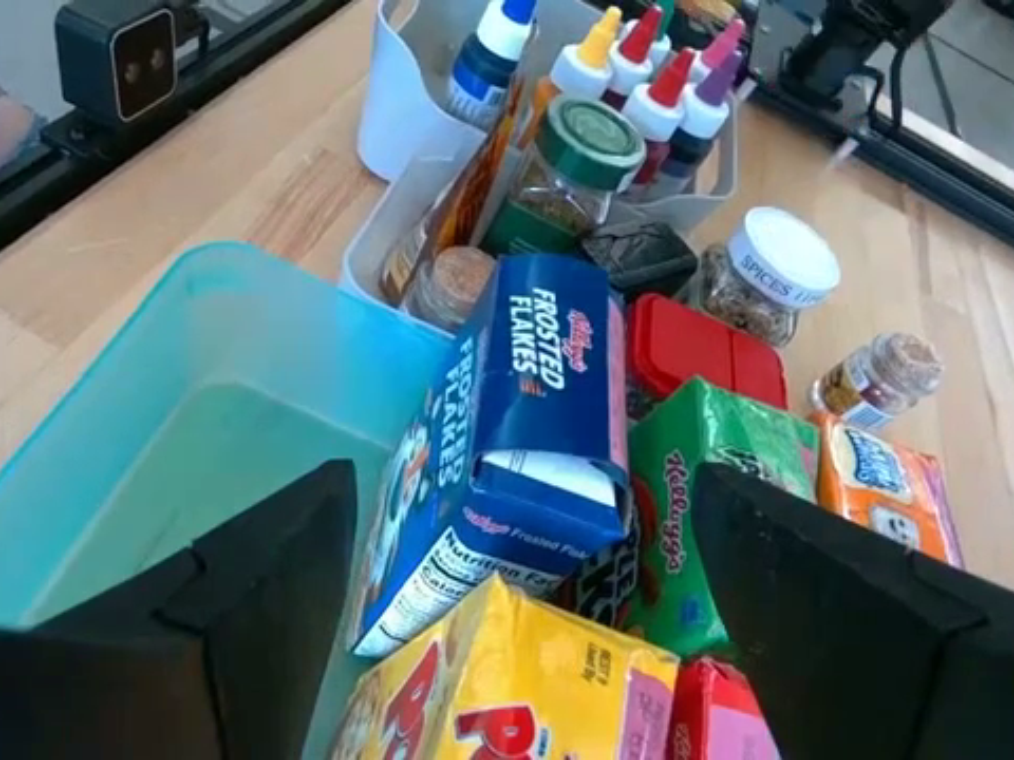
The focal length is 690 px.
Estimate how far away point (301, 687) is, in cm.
8.1
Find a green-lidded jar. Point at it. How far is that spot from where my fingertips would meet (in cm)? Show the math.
Where the fingertips would meet: pixel (535, 492), depth ≈ 10.9 cm
Green-lidded jar: pixel (586, 155), depth ≈ 26.0 cm
Forward = object depth - fingertip depth = 26.0 - 10.9 = 15.1 cm
Right of the fingertips ≈ 3.4 cm
Down from the fingertips ≈ -10.2 cm
Straight-line distance = √(forward² + right² + down²) = √(15.1² + 3.4² + (-10.2)²) = 18.5 cm
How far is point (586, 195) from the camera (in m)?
0.270
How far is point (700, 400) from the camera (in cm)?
18.2
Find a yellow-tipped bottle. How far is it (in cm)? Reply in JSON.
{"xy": [581, 72], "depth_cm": 31.9}
